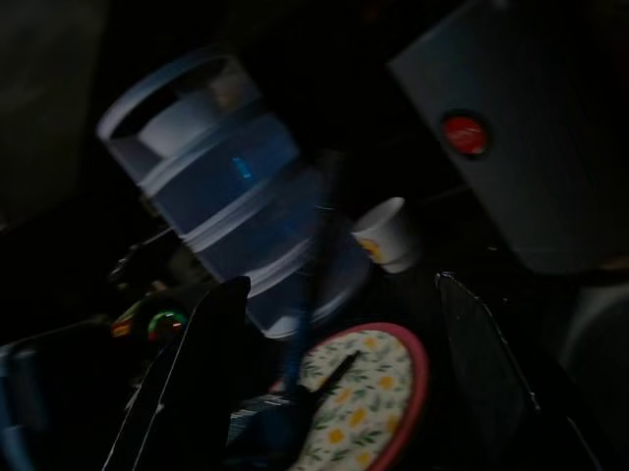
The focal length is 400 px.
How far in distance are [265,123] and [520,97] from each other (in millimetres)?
360

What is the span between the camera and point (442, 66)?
300mm

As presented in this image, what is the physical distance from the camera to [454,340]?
0.096 metres

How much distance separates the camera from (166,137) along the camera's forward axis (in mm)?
536

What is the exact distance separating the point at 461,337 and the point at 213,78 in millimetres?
526

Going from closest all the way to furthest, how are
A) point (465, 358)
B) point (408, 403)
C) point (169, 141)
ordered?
1. point (465, 358)
2. point (408, 403)
3. point (169, 141)

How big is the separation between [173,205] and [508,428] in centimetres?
54.6

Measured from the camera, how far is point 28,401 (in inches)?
6.28

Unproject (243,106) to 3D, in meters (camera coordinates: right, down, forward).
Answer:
(-0.099, -0.167, 0.550)

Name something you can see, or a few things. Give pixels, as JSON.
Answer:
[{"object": "blurred chopstick", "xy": [322, 236]}]

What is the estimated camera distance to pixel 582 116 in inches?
11.52

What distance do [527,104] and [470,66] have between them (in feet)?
0.166

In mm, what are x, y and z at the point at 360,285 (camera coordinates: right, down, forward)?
(67, 87, 582)

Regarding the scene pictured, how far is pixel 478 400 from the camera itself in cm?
8.0

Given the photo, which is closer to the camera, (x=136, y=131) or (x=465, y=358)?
(x=465, y=358)

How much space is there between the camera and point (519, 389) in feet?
0.227

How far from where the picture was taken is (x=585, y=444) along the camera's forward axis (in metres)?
0.061
